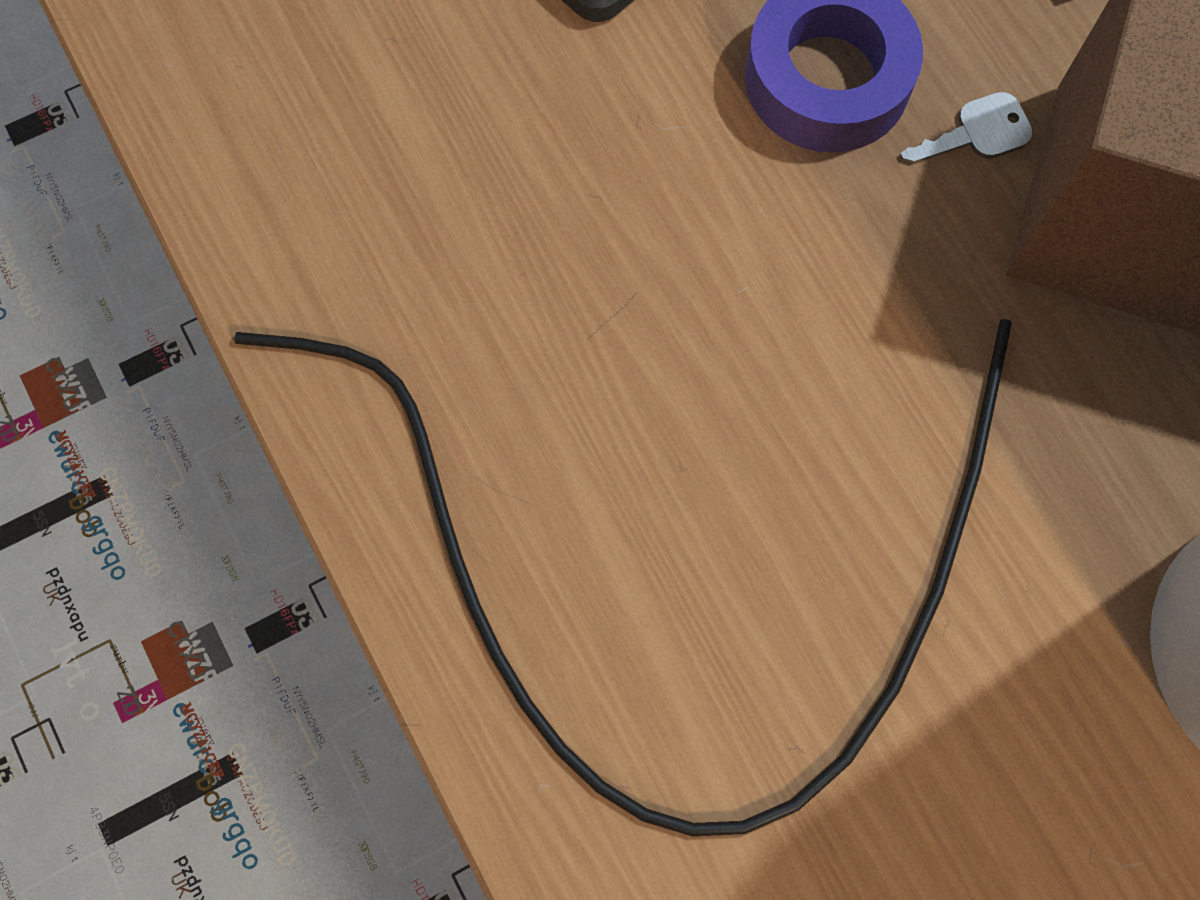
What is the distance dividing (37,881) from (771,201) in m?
0.79

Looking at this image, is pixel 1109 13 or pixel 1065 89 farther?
pixel 1065 89

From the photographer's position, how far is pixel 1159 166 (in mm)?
397

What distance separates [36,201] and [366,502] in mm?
831

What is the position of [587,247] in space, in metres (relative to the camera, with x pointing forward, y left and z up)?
(0.480, 0.004, 0.066)

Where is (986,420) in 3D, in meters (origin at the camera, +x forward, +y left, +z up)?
(0.460, -0.120, 0.009)

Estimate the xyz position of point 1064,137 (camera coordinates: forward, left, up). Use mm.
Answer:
(451, -142, 95)

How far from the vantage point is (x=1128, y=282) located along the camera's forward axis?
0.46m

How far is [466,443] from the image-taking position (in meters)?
0.46

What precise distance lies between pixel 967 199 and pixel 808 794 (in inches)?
7.93

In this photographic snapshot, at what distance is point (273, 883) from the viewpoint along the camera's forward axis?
1.02m

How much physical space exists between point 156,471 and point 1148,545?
2.685ft

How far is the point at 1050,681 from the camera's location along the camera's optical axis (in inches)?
17.35

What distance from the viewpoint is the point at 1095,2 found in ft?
1.67

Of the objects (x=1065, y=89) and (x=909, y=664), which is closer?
(x=909, y=664)

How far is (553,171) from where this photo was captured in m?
0.49

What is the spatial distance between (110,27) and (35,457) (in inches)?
26.41

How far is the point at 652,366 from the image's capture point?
46.8 centimetres

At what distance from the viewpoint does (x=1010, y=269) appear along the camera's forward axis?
474 mm

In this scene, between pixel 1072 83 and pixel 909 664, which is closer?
pixel 909 664

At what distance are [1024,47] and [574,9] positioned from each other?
0.506ft
